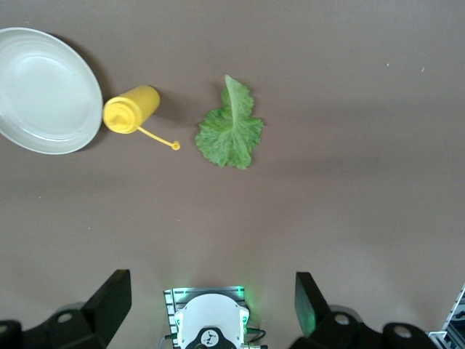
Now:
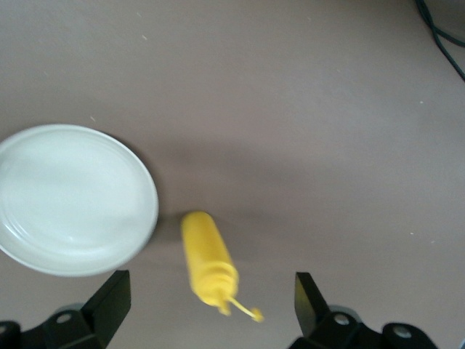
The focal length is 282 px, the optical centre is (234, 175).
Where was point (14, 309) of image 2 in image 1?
[44, 188]
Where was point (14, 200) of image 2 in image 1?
[3, 102]
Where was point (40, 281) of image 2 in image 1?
[50, 165]
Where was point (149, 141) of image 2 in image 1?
[74, 29]
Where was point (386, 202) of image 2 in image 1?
[338, 32]
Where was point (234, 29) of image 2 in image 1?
out of view
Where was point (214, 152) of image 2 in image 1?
[130, 24]
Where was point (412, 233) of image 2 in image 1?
[387, 64]
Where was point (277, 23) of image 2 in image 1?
out of view
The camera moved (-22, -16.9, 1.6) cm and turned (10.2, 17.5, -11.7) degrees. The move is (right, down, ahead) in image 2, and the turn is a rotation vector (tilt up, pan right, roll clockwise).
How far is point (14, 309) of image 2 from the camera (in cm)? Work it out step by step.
Same point in image 1: (44, 188)
Lens distortion: small
Corrected for the turn = (44, 188) rotated by (-10.2, -17.5, 11.7) degrees = (-128, 188)
Shift in x = -128 − 14 = -142 px
Pixels from centre = -128 − 234 = -362 px
Depth = (focal length × move right − pixels from centre × move ahead) ÷ shift = (282 × (-22) − (-362) × 1.6) ÷ (-142) = (-6204 − (-579.2)) ÷ (-142) = -5624.8 ÷ (-142) = 39.6 cm
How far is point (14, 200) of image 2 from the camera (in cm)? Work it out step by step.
Same point in image 1: (3, 102)
Lens distortion: small
Corrected for the turn = (3, 102) rotated by (-10.2, -17.5, 11.7) degrees = (-149, 67)
Shift in x = -149 − 14 = -163 px
Pixels from centre = -149 − 234 = -383 px
Depth = (focal length × move right − pixels from centre × move ahead) ÷ shift = (282 × (-22) − (-383) × 1.6) ÷ (-163) = (-6204 − (-612.8)) ÷ (-163) = -5591.2 ÷ (-163) = 34.3 cm
